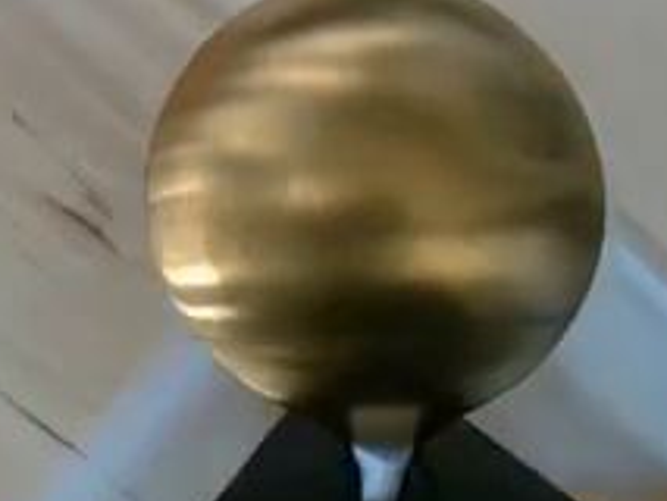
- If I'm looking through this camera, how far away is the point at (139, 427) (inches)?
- about 7 in
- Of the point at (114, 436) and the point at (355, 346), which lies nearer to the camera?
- the point at (355, 346)
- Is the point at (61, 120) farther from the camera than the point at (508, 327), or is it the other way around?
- the point at (61, 120)
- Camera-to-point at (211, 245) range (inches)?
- about 3 in
